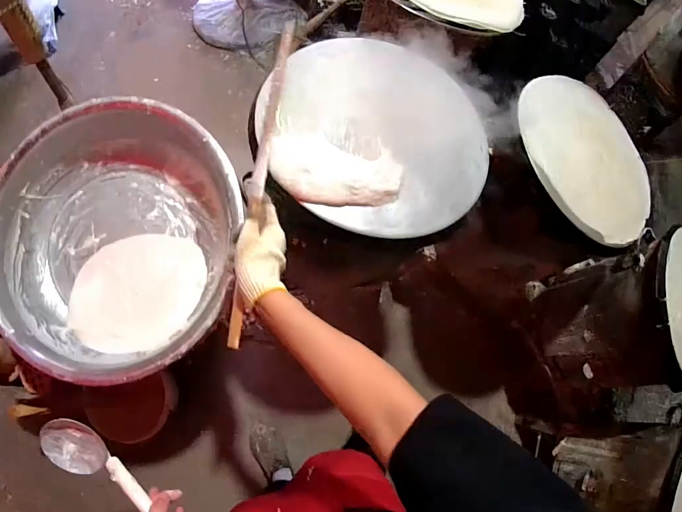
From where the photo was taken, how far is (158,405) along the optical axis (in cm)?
93.6

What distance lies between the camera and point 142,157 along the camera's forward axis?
77.2 cm

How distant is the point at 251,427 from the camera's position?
114.1cm

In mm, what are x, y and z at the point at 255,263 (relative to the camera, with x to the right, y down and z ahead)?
(-99, 8, 469)

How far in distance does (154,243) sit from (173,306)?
0.439ft

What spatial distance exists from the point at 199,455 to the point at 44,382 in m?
0.60

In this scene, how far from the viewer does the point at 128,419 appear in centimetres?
90.0

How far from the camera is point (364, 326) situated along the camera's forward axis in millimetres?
1373

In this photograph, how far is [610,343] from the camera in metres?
0.88

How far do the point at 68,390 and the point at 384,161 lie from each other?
94.5 centimetres

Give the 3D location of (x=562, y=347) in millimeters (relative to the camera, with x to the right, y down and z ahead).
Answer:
(636, 241, 1023)

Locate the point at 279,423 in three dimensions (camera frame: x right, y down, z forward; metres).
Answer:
(-0.178, 0.501, 1.149)

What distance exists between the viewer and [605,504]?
2.482 feet

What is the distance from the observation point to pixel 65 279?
0.69 meters

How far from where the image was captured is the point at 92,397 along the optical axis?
0.88 m
